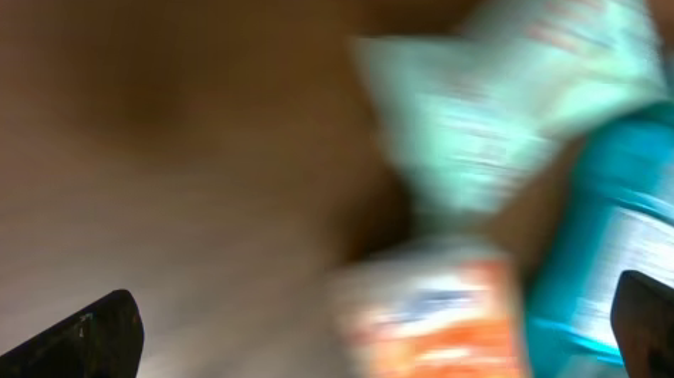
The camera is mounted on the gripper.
If the robot picked up the teal bottle near (x=640, y=243), which way would it have to carry it in the image to reach the pale green packet near (x=512, y=87), down or up? up
Which way must the teal bottle near (x=640, y=243) move to reach the pale green packet near (x=512, y=87), left or right? left
